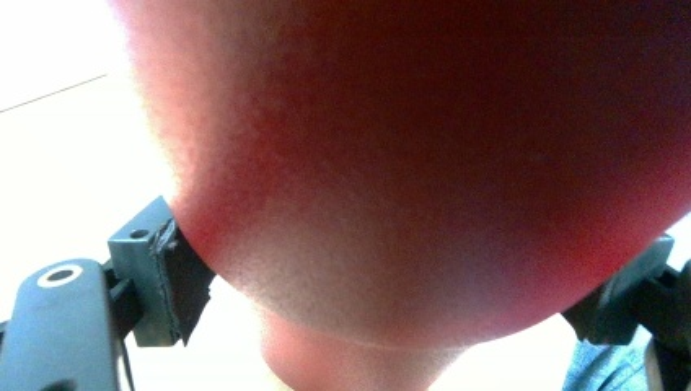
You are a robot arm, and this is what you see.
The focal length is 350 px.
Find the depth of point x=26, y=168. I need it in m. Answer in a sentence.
Looking through the camera, point x=26, y=168 is about 0.151 metres away.

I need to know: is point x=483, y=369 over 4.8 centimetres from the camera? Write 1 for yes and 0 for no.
1

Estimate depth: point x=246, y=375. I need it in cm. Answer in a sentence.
Point x=246, y=375 has a depth from the camera of 10.3 centimetres.

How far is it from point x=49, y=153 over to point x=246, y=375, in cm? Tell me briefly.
Straight-line distance, point x=49, y=153 to point x=246, y=375: 13.8 centimetres.

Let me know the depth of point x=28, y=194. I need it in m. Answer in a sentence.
In camera coordinates, point x=28, y=194 has a depth of 0.141 metres.

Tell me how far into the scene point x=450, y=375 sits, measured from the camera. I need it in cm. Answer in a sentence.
The z-distance from the camera to point x=450, y=375 is 10.8 centimetres.

